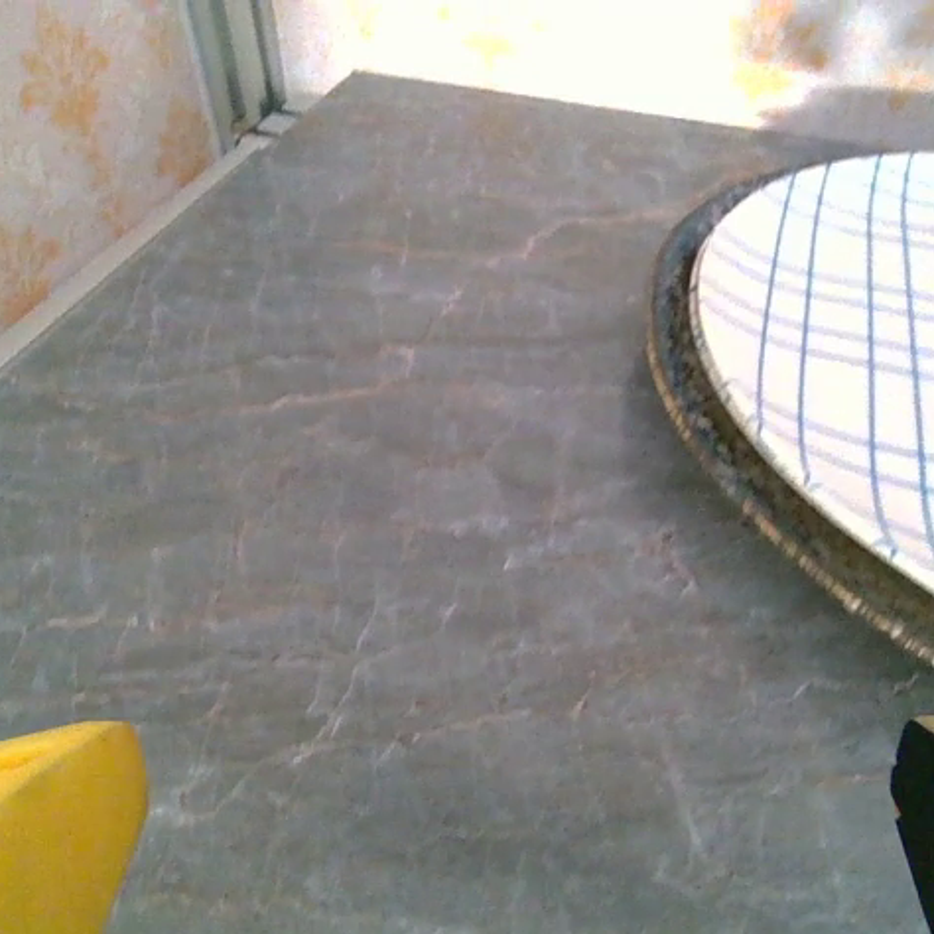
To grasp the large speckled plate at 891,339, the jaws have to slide right.
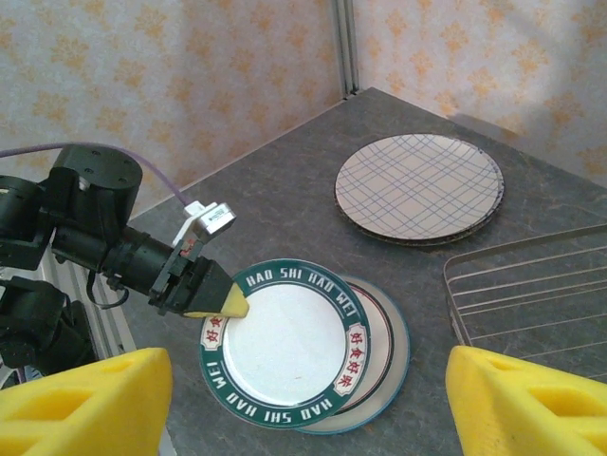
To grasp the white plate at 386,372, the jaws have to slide right.
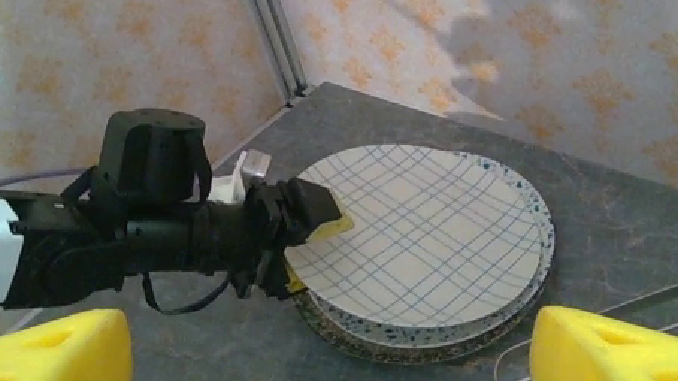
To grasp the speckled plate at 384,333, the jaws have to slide right.
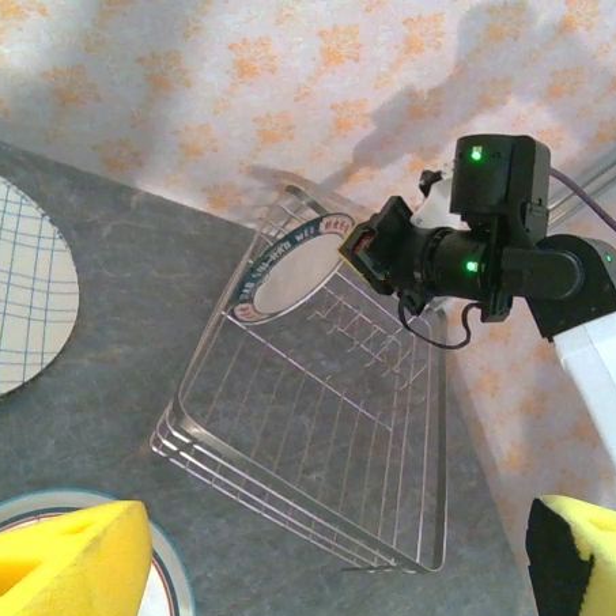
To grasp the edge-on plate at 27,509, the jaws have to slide left.
